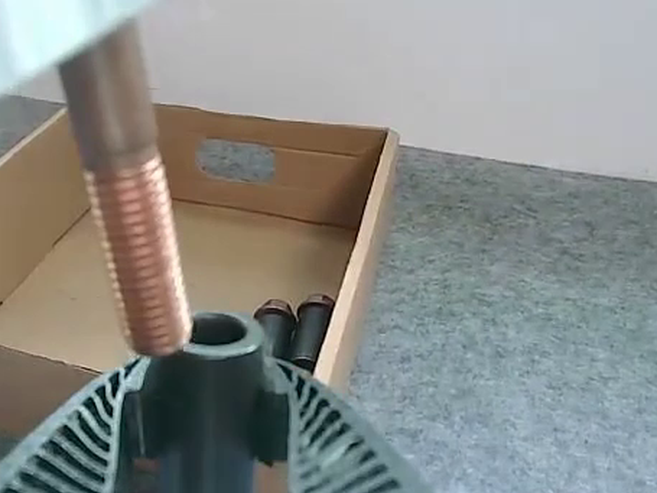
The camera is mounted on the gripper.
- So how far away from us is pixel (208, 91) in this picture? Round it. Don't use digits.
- forty-eight centimetres
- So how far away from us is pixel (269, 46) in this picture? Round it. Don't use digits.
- forty-four centimetres
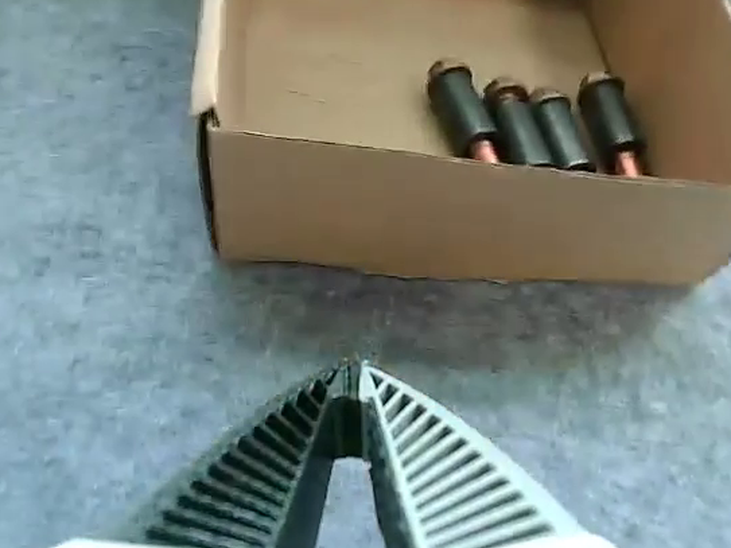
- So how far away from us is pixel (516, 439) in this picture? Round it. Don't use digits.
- eighteen centimetres
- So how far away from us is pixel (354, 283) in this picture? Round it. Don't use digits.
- twenty centimetres
